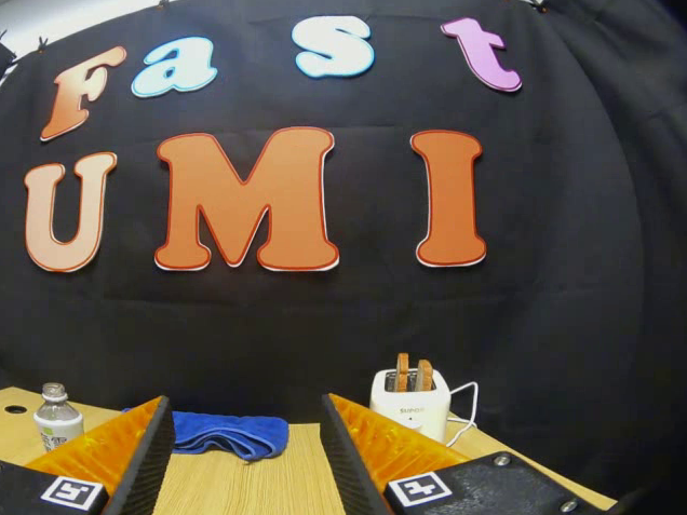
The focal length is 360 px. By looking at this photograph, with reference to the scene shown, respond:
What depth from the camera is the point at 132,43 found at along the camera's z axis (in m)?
0.71

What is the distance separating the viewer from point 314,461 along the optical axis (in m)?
0.51

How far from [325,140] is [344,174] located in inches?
3.48

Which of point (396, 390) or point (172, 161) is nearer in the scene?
point (396, 390)

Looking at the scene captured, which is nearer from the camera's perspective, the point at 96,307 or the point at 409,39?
the point at 96,307

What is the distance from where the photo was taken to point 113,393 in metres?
0.60

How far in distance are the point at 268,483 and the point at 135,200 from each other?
68.2 cm

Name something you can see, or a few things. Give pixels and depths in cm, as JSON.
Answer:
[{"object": "folded blue cloth", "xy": [230, 434], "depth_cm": 51.4}]

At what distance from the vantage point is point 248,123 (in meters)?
0.67

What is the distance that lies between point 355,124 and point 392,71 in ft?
0.66

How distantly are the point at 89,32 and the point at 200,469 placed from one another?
150.4cm

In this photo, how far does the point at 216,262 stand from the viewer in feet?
2.10

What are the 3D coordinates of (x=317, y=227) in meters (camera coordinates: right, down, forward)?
(-0.049, -0.064, 0.648)

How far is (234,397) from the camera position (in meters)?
0.64

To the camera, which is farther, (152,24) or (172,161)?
(152,24)

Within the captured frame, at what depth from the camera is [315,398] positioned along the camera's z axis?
0.66 meters

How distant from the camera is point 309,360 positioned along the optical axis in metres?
0.65

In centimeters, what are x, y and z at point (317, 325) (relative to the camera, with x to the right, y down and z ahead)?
(-4.7, 14.7, 64.9)
